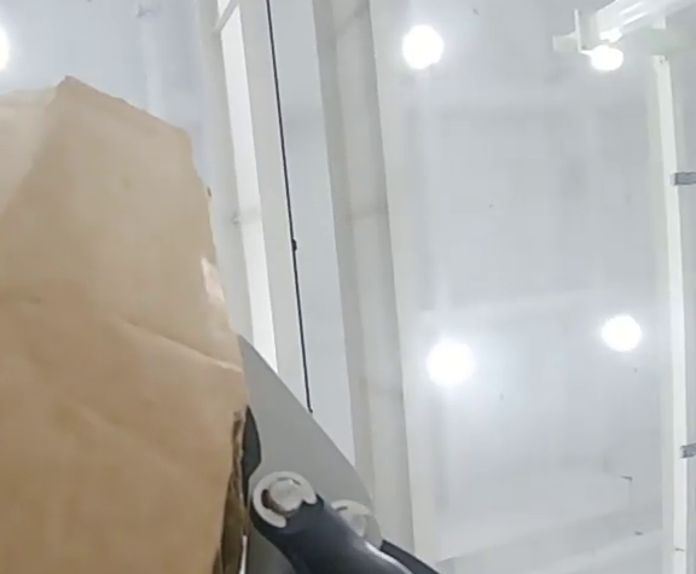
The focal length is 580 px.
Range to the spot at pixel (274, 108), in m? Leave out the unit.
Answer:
5.344
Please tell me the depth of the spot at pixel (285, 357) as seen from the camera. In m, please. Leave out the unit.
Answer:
5.357
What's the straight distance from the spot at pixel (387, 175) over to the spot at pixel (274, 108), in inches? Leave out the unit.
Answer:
52.2
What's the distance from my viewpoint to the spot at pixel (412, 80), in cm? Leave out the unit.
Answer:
662.5
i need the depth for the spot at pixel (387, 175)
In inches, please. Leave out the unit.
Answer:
236.5
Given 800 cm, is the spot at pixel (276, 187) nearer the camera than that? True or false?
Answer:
true
